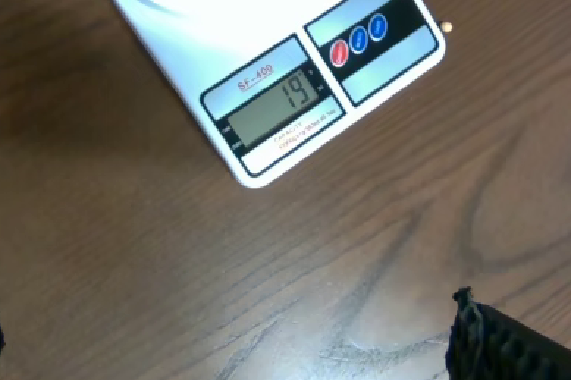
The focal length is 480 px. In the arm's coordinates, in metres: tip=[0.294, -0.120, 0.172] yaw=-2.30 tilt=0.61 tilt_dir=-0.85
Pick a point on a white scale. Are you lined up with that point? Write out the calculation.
White scale: at (291, 44)
Going straight down, the gripper lands at: (199, 268)
Offset right in the picture ≈ 0.050 m
Offset up in the picture ≈ 0.126 m
Picture right, in the arm's axes = (cos(yaw), sin(yaw)) = (cos(-2.30), sin(-2.30)) = (-0.666, -0.746)
Picture up, in the arm's axes = (-sin(yaw), cos(yaw)) = (0.746, -0.666)
Move = offset right × picture right + offset up × picture up = 0.050 × (-0.666, -0.746) + 0.126 × (0.746, -0.666) = (0.061, -0.121) m
Target = tip + move = (0.294, -0.120) + (0.061, -0.121) = (0.355, -0.241) m
Distance to move = √(0.061² + (-0.121)²) = 0.136 m
Lined up (within 0.02 m)? 0.136 ≥ 0.02, so no
